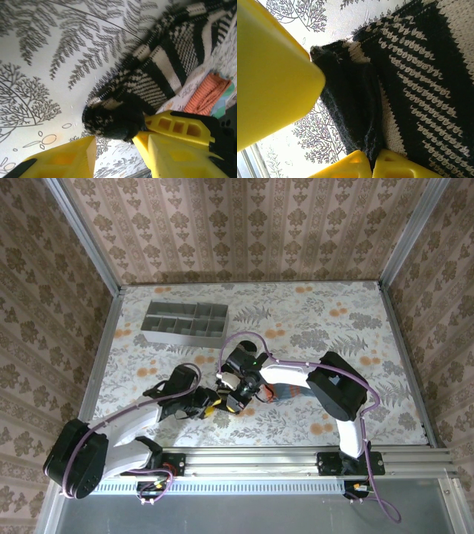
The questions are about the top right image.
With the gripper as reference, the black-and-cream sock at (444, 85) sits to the right.
